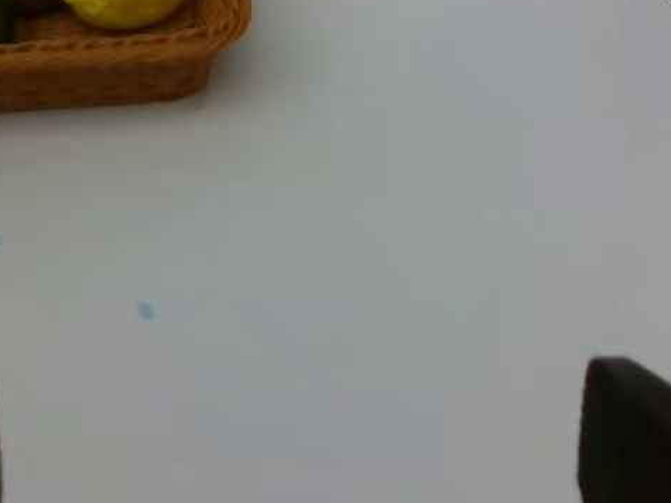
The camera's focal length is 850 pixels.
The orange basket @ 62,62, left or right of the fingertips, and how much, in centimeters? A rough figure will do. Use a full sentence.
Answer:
To be in line with the orange basket @ 62,62, the fingertips should slide 11 cm left.
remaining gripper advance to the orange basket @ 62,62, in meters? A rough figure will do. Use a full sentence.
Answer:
The forward offset of the orange basket @ 62,62 from the gripper's fingertips along the approach axis is 0.37 m.
